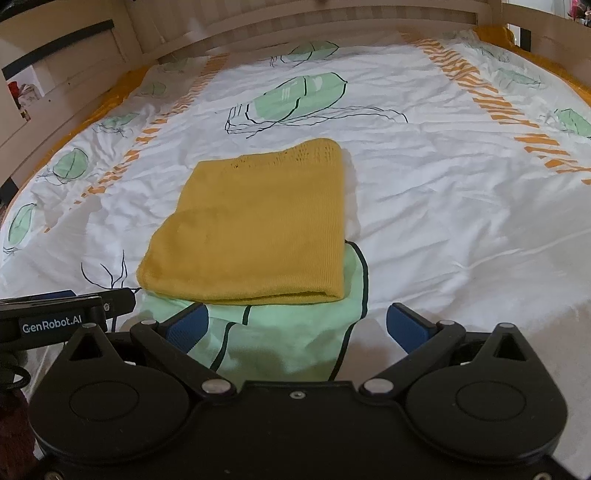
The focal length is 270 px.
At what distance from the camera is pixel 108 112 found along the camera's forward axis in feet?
2.56

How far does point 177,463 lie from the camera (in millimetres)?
33

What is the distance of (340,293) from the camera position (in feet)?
0.65

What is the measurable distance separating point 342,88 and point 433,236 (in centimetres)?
45.8

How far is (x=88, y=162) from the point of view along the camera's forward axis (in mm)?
582

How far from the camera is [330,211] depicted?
0.822 feet

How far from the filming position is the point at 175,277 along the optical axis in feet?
0.78

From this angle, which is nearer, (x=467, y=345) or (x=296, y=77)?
(x=467, y=345)

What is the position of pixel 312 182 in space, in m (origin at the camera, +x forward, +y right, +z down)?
(0.282, 0.014, -0.063)

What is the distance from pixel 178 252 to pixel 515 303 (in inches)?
11.00

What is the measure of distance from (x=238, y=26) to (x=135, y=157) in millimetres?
941

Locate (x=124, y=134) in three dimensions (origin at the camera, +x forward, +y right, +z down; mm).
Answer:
(666, -530, -328)

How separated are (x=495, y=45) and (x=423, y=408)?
1.34 metres

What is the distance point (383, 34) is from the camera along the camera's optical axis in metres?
0.86

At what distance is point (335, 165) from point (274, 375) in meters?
0.23

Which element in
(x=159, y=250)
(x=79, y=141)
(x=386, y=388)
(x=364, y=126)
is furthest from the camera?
(x=79, y=141)

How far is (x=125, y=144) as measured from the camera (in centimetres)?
64.5

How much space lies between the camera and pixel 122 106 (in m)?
0.79

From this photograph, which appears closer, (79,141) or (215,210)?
(215,210)

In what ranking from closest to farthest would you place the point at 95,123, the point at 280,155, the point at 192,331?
the point at 192,331 < the point at 280,155 < the point at 95,123

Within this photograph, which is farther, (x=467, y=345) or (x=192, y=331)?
(x=192, y=331)

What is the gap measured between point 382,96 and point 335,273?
0.43 meters

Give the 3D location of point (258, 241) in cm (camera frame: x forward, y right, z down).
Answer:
(24.8, -3.7, -0.2)
